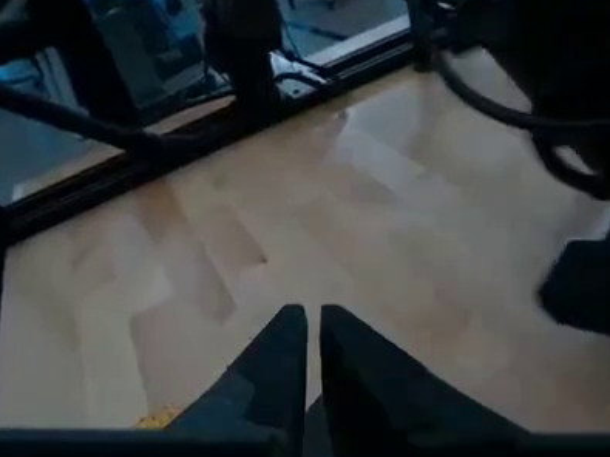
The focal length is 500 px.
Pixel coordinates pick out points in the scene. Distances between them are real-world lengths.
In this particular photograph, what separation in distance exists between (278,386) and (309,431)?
23.5cm

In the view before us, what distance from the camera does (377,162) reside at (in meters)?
0.515

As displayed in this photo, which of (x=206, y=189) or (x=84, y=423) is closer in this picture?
(x=84, y=423)

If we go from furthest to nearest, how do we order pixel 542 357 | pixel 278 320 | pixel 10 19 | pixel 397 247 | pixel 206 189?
pixel 10 19, pixel 206 189, pixel 397 247, pixel 542 357, pixel 278 320

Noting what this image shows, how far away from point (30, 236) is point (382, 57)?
1.639ft

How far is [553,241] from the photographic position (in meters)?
0.366

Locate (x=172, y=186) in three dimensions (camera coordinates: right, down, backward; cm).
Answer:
(-16.0, -5.1, -59.0)

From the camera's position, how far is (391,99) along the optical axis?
24.48 inches

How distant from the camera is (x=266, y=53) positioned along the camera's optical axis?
57.5 cm

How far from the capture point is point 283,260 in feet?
1.393

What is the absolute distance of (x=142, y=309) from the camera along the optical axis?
417 millimetres

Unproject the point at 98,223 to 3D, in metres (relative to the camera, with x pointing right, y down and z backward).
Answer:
(-0.241, -0.006, -0.563)

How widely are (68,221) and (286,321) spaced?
56.7 cm

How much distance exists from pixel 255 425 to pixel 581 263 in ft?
0.764

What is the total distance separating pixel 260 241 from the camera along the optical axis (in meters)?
0.454

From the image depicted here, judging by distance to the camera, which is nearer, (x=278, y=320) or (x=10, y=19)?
(x=278, y=320)

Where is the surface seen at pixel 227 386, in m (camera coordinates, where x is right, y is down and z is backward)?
(-0.011, 0.022, -0.068)

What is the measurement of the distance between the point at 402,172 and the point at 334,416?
1.375 feet

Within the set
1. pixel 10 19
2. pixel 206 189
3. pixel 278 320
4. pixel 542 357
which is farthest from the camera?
pixel 10 19

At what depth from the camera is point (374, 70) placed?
670mm

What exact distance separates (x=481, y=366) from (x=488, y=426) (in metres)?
0.257

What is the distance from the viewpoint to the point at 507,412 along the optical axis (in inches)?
10.61

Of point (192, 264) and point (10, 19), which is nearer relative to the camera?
point (192, 264)
